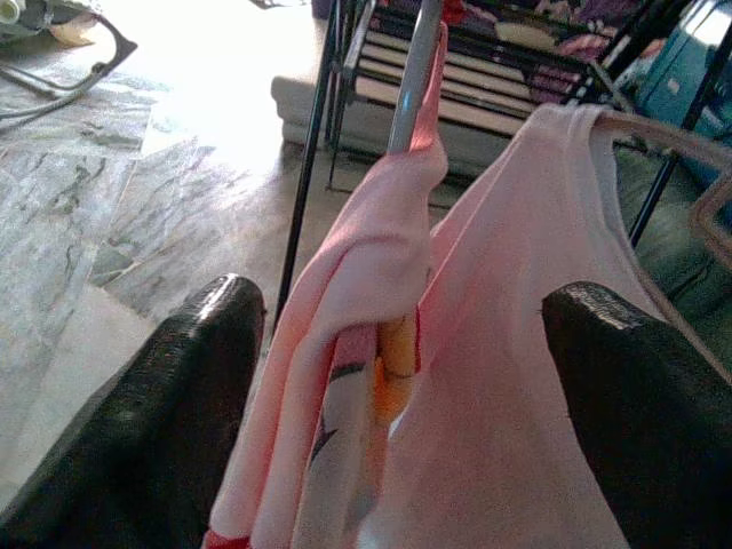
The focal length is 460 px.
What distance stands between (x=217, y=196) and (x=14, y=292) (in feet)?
1.55

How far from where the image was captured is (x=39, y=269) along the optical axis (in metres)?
0.92

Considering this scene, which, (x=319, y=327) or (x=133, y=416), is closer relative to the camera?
(x=133, y=416)

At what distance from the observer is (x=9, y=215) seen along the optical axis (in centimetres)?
99.5

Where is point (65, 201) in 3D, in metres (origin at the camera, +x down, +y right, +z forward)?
(-0.153, -0.684, 1.051)

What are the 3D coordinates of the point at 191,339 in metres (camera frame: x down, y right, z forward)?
(0.011, -0.026, 0.070)

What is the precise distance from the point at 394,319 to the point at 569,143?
15.8 centimetres

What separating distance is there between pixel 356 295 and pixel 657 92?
120.1 centimetres

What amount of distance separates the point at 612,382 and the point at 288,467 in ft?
0.23

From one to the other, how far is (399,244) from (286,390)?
4.4 cm

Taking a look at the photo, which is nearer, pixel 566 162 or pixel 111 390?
pixel 111 390

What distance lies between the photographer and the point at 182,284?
958mm

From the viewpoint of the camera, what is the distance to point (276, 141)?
138.8 centimetres

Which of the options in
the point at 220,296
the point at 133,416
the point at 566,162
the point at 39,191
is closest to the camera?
the point at 133,416

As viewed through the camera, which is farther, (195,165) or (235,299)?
(195,165)

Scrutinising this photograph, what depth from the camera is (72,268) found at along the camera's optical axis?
36.80 inches

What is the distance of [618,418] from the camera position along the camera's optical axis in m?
0.08

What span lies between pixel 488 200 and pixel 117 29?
158.5 cm

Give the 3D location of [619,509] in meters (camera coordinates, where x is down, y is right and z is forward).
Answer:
(0.040, 0.042, 0.077)

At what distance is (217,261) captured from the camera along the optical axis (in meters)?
1.02

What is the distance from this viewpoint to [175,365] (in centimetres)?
6.5

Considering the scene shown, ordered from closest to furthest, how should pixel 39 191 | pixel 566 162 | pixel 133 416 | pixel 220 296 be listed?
pixel 133 416 → pixel 220 296 → pixel 566 162 → pixel 39 191

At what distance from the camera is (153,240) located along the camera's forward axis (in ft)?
3.36
